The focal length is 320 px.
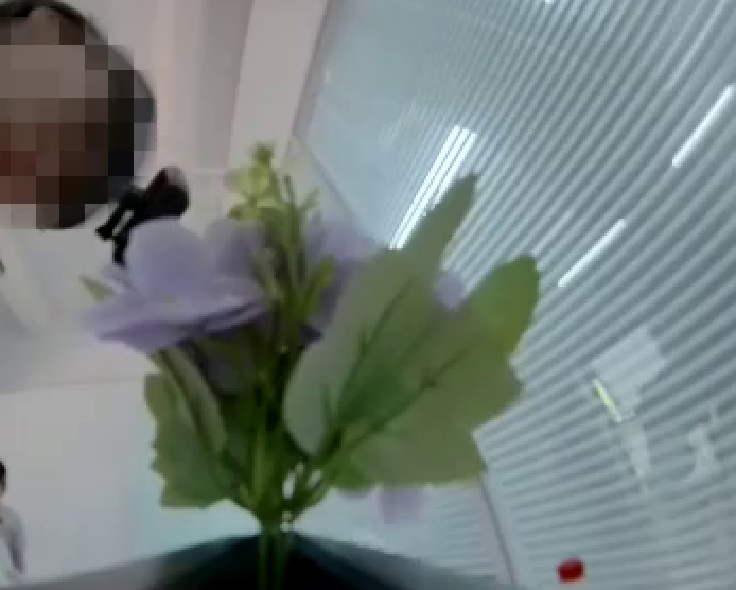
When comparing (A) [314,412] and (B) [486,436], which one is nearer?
(A) [314,412]

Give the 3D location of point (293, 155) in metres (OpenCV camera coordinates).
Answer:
(-0.272, -0.568, 1.274)

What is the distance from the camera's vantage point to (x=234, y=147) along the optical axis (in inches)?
85.01

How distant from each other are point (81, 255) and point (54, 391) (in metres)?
1.223

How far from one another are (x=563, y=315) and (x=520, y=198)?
0.182 m

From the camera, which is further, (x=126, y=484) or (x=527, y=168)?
(x=126, y=484)

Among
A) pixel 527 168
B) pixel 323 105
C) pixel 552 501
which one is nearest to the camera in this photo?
pixel 552 501

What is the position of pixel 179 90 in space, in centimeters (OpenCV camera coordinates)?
(-109.2, -140.4, 175.4)

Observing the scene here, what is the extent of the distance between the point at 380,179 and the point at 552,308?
51.3 cm

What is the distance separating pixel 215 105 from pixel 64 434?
2.649 m

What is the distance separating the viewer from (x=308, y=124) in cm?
117.1

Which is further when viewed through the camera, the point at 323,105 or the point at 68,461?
the point at 68,461

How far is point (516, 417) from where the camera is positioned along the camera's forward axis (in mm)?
480

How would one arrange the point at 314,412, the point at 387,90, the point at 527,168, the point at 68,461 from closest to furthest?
the point at 314,412 → the point at 527,168 → the point at 387,90 → the point at 68,461

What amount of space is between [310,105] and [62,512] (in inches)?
107.95

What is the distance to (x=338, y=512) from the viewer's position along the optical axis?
89.7 cm

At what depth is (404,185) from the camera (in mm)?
737

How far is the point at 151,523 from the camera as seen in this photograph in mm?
1382

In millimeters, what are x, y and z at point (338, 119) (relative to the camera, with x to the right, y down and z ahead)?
(-68, -542, 984)

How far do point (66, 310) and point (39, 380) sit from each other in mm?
864

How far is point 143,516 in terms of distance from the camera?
1.384 meters

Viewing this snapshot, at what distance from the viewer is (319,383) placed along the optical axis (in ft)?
0.280

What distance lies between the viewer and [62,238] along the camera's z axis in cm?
190.5
